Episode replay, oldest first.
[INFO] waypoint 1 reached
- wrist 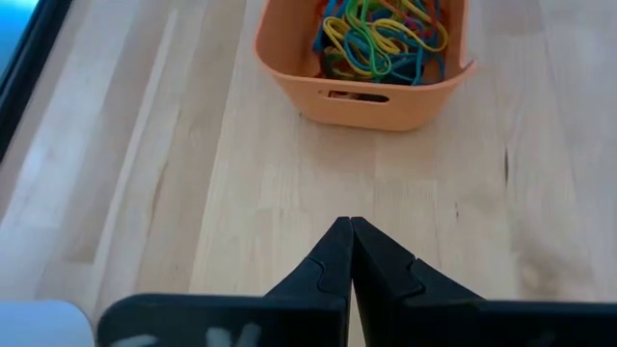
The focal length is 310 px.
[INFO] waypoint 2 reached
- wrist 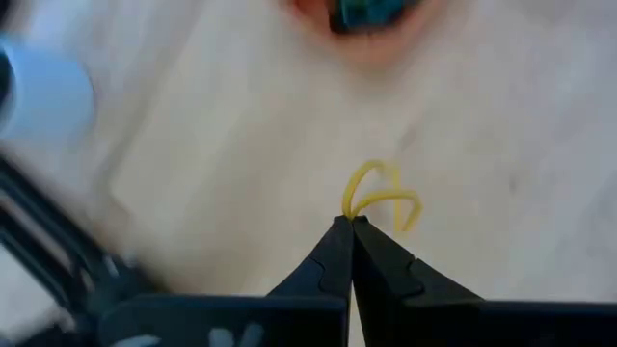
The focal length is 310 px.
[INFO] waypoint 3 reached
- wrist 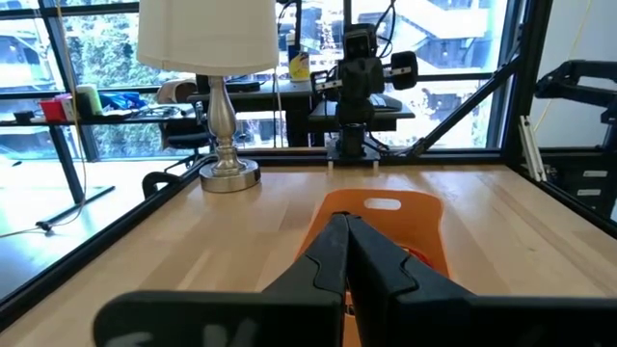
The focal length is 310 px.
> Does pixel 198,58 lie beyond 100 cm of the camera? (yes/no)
No.
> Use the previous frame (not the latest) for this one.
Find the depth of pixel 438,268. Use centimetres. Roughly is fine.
26
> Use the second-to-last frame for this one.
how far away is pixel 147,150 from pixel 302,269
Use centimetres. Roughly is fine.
32
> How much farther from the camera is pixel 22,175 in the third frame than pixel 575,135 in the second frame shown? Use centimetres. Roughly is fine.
330
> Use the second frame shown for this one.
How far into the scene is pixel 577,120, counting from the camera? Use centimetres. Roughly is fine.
23
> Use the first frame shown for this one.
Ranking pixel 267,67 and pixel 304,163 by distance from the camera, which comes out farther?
pixel 304,163
